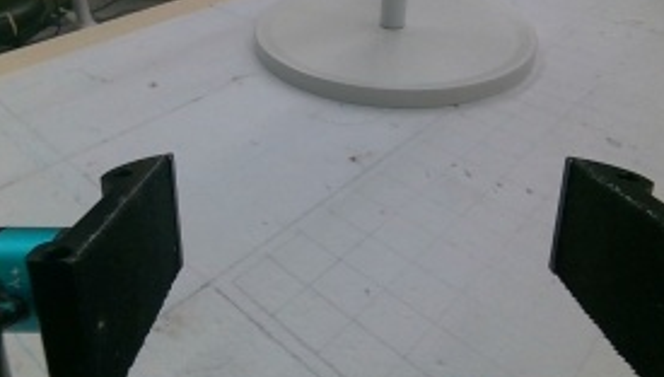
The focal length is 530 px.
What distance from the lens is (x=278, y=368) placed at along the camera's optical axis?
0.183 metres

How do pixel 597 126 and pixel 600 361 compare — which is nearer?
pixel 600 361

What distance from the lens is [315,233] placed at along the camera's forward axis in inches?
9.27

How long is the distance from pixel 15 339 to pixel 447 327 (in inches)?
6.21

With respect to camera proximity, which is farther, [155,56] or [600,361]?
[155,56]

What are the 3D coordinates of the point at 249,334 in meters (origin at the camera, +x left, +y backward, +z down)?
(0.030, -0.194, 0.053)

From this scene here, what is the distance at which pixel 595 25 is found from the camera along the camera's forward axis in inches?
16.88

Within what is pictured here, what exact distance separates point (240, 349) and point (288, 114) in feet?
0.529

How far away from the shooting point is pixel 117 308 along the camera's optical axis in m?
0.077

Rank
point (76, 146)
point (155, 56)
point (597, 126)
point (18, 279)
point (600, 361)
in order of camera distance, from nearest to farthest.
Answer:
1. point (18, 279)
2. point (600, 361)
3. point (76, 146)
4. point (597, 126)
5. point (155, 56)

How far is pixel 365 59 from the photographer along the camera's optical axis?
13.71 inches

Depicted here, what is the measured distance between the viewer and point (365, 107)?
321mm

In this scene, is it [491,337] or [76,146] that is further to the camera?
[76,146]

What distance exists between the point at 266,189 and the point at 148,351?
0.098 m

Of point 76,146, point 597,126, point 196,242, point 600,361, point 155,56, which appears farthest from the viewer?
point 155,56

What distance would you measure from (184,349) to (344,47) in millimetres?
243

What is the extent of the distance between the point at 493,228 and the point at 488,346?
0.063 meters

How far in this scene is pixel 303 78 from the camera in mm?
334

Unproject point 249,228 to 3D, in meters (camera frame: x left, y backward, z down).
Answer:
(0.037, -0.237, 0.018)

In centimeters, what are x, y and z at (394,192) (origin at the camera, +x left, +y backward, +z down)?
(-3.0, -25.8, 0.2)

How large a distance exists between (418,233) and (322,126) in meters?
0.099

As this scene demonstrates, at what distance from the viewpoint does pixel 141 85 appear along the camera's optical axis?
34.1cm

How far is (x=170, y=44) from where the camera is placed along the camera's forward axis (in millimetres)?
392
